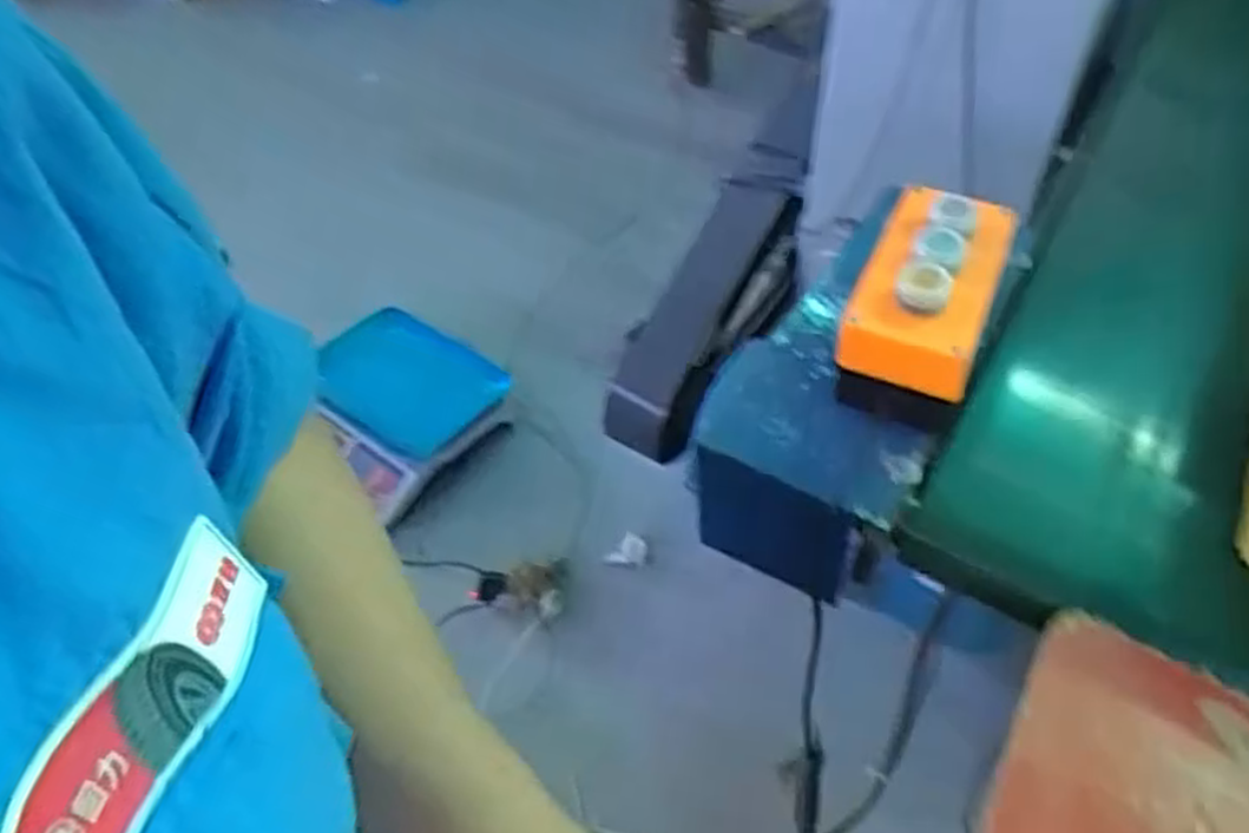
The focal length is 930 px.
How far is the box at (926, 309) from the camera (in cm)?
57.4
